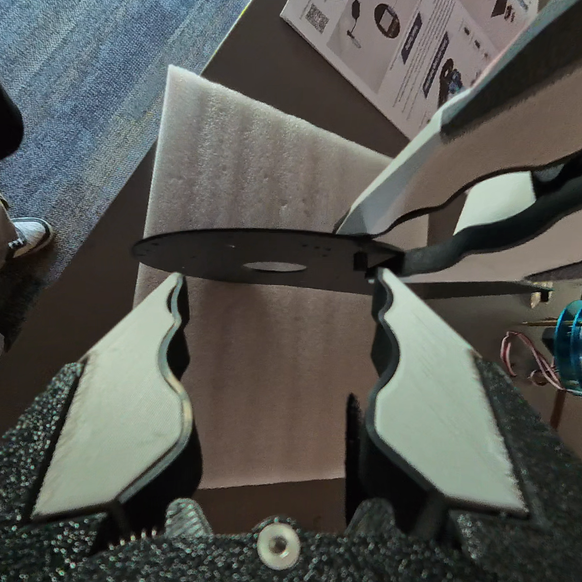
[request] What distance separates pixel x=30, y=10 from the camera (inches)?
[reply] 47.2
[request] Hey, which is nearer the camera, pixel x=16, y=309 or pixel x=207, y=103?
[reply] pixel x=207, y=103
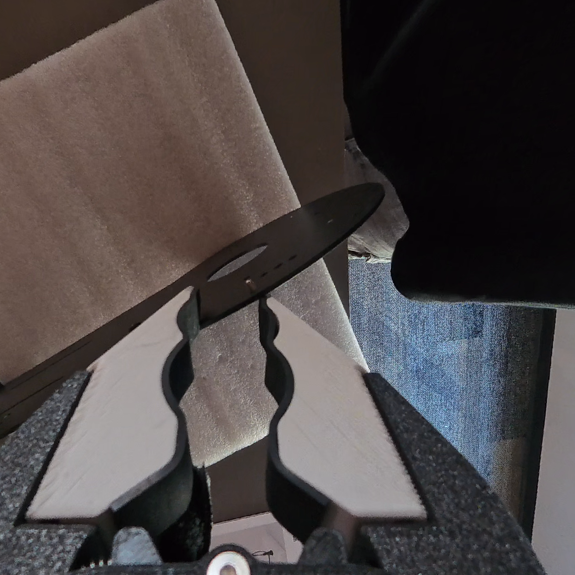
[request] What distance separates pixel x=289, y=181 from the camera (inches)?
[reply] 11.5
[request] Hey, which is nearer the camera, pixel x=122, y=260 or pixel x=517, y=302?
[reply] pixel x=122, y=260
